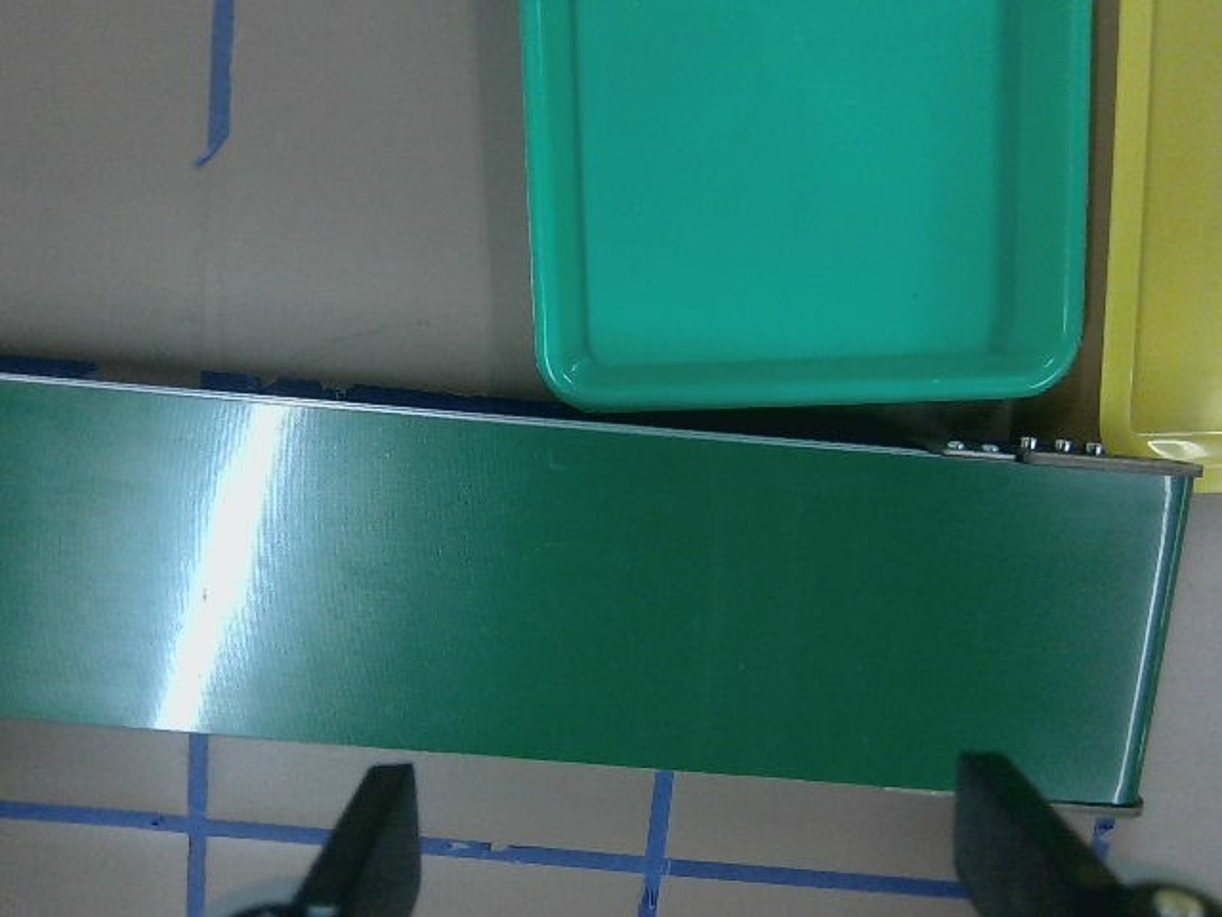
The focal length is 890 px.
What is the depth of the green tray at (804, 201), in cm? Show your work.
Actual size ≈ 24.9 cm
Opposite edges: (531, 204), (1085, 204)
Size in the image = 1085 - 531 = 554 px
Distance = focal length · actual size / size in the image = 890 · 24.9 / 554 = 40.0 cm
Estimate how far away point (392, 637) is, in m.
0.387
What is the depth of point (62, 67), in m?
0.419
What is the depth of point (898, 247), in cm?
42.4
